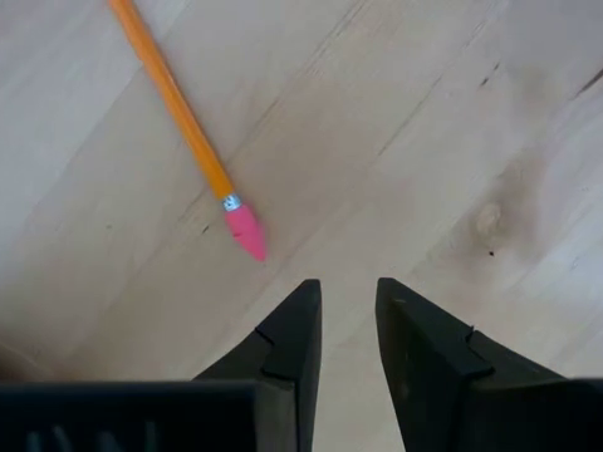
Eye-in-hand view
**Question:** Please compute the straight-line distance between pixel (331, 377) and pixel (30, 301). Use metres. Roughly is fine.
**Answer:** They're about 0.14 m apart.

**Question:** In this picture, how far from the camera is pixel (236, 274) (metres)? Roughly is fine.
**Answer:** 0.18 m from the camera.

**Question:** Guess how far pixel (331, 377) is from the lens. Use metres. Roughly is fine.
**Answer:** Depth: 0.19 m.

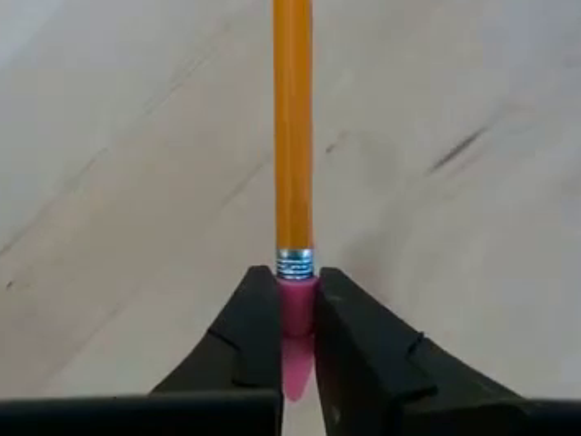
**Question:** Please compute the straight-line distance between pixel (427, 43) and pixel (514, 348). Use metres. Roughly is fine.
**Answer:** They're about 0.13 m apart.

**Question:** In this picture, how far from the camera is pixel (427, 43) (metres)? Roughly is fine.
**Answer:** 0.21 m from the camera.

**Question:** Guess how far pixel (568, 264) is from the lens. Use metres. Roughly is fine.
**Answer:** Depth: 0.23 m.

